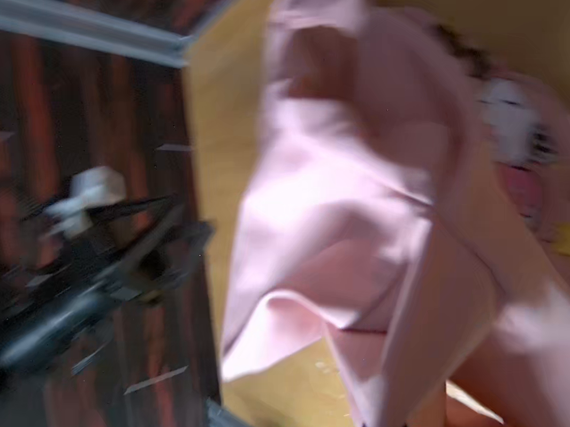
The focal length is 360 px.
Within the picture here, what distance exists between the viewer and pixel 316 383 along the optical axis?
0.530 m

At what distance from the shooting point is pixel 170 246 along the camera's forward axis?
1.360 ft

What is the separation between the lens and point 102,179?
42.6 cm

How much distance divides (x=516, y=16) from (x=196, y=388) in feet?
2.915

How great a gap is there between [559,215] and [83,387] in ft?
2.737

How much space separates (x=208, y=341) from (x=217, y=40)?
1.972 feet

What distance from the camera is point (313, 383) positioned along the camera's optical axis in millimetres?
537

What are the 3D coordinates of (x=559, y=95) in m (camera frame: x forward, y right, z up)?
(0.236, 0.208, 0.086)

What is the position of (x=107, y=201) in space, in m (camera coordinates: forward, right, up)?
(0.413, -0.166, 0.010)

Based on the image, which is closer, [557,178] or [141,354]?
[557,178]

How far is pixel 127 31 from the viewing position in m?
0.824

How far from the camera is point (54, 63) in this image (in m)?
0.786

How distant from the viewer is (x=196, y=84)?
2.612ft

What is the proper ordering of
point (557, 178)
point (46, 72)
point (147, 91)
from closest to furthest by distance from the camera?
1. point (557, 178)
2. point (46, 72)
3. point (147, 91)

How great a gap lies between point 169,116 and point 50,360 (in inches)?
22.98

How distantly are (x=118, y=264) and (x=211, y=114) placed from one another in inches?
17.33

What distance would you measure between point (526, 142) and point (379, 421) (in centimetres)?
24.5

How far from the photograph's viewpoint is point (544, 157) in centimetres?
23.0

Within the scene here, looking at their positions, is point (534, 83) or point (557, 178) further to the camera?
point (534, 83)

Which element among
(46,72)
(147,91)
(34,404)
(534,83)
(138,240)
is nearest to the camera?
(534,83)

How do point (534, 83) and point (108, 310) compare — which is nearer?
point (534, 83)

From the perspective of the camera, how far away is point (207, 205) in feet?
2.605

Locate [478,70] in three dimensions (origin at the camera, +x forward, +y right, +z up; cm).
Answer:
(26.5, 15.5, 11.0)
